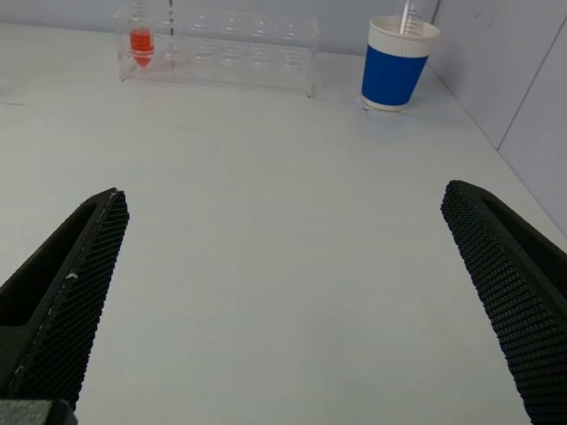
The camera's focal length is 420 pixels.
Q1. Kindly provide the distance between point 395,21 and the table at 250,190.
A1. 30.0 centimetres.

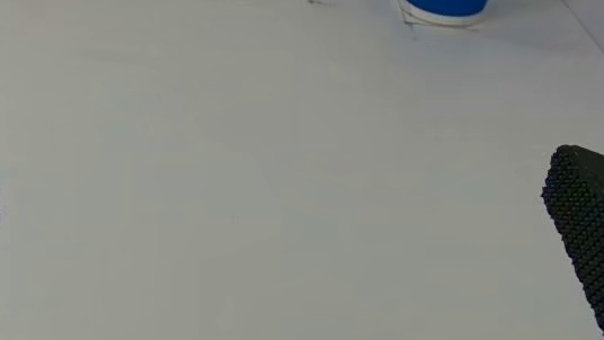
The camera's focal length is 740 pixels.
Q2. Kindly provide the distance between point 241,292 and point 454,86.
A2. 22.6 centimetres.

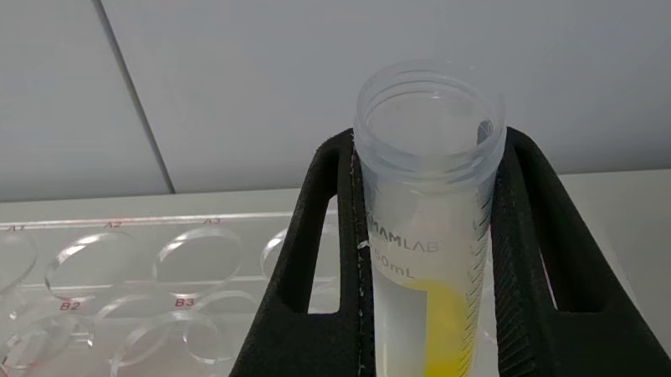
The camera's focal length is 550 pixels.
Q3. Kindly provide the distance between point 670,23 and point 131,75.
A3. 28.1 centimetres.

